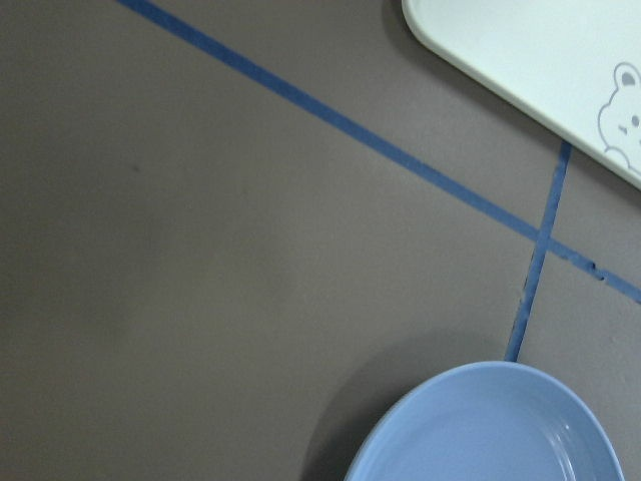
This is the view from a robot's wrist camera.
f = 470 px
Q1. Would the spot at x=310, y=18 be more than 200 mm from the camera in this shot?
A1. Yes.

Q2. I'd like the distance from the camera to the spot at x=629, y=104. Use millimetres. Tell me briefly.
A2. Roughly 371 mm from the viewpoint.

Q3. dist the spot at x=629, y=104 to the spot at x=310, y=18 (millimetres)? Tell me briefly.
A3. I'd say 268 mm.

